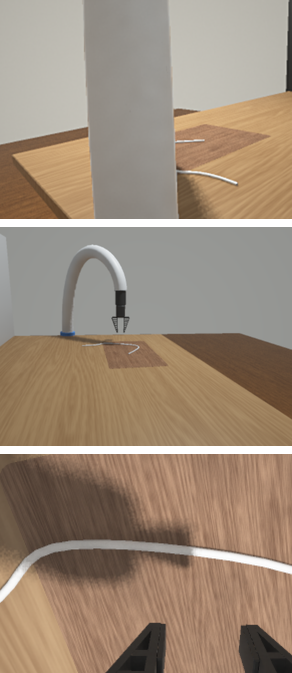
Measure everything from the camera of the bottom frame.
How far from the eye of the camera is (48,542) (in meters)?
0.178

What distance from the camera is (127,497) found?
0.163m

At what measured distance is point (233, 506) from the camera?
0.159m

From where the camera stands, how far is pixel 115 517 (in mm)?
168

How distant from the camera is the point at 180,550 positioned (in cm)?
16.7

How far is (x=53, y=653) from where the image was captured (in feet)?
0.688

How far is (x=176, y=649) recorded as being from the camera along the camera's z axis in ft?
0.655

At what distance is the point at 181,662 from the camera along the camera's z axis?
8.02 inches
